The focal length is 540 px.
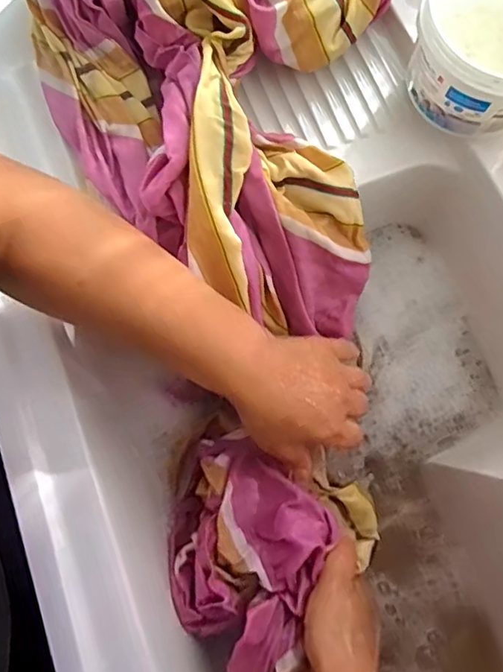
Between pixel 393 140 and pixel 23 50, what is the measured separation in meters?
0.358

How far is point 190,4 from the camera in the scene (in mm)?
374

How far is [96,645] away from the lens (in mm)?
438

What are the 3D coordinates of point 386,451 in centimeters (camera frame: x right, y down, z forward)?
(12.8, 10.5, 53.9)

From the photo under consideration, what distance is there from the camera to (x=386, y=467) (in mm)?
544

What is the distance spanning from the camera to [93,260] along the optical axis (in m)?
0.315

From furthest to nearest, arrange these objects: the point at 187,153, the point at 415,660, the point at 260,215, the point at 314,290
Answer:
the point at 415,660, the point at 314,290, the point at 260,215, the point at 187,153

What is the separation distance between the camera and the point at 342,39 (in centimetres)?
41.0

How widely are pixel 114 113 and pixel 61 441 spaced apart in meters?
0.253

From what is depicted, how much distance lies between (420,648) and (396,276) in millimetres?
330

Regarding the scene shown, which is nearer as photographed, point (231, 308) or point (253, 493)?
point (231, 308)

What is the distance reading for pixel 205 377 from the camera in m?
0.375

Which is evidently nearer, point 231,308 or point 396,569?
point 231,308

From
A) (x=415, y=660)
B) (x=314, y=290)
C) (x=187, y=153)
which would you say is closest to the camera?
(x=187, y=153)

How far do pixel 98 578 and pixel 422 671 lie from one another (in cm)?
29.6

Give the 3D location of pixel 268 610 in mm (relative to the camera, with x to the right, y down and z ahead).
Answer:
(13, 192, 433)

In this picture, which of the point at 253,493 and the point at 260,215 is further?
the point at 253,493

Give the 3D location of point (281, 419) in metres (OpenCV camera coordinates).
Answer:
(0.021, 0.055, 0.394)

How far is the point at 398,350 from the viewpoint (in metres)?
0.539

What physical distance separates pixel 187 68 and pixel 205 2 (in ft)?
0.159

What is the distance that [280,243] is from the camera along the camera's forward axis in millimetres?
415

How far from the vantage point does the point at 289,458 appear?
437 millimetres

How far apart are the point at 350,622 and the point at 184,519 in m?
0.160
